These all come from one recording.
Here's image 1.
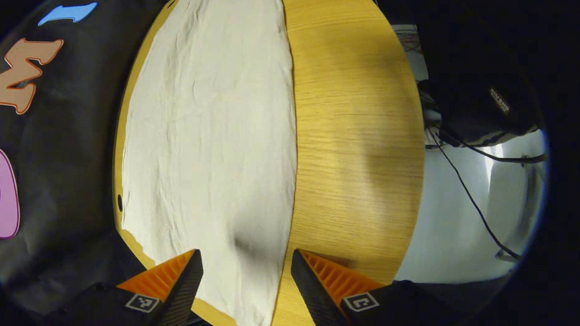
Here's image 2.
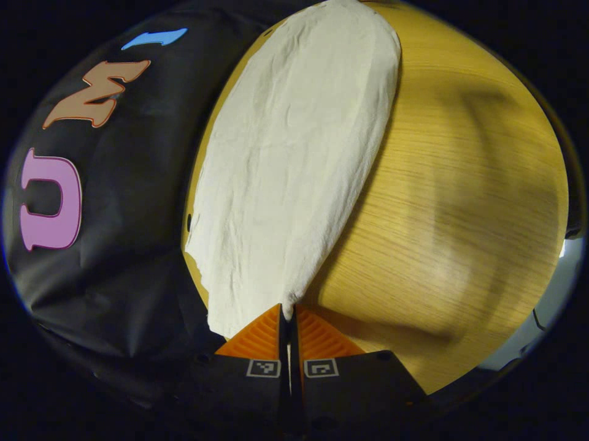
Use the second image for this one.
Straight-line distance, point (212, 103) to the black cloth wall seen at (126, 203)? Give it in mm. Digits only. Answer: 438
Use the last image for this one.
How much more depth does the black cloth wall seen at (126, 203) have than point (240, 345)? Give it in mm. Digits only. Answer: 313
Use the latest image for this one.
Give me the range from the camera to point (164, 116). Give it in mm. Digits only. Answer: 396
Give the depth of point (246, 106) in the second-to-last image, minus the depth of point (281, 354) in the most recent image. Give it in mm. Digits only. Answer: 89
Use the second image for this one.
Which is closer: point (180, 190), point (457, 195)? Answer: point (457, 195)
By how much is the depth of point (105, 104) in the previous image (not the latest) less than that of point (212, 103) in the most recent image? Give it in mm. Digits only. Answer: 120
